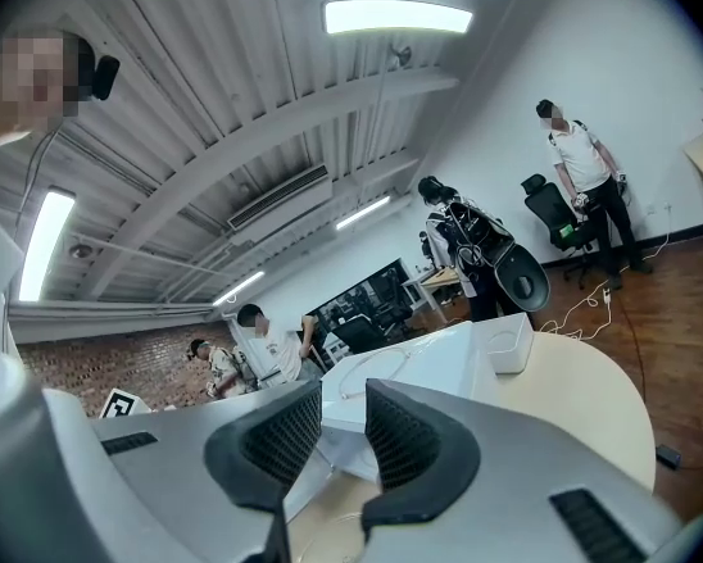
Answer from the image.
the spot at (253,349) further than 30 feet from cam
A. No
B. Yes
A. No

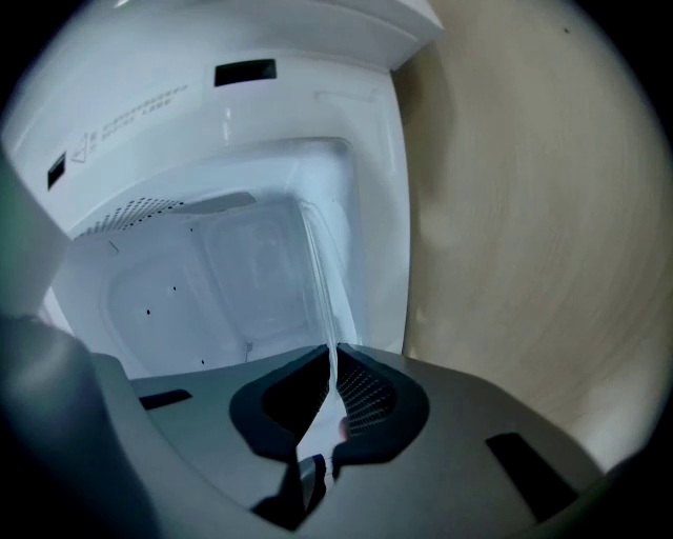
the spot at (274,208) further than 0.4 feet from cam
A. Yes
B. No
A. Yes

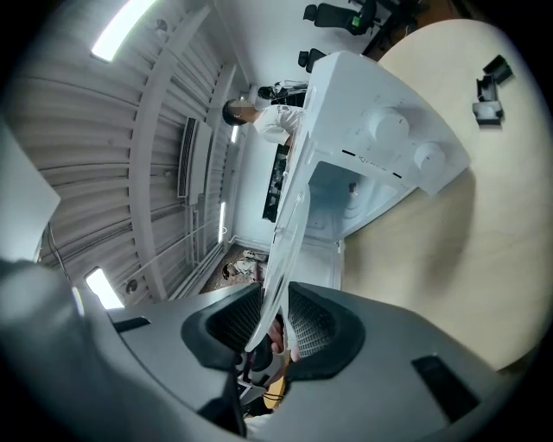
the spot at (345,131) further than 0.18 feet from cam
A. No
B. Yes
B. Yes

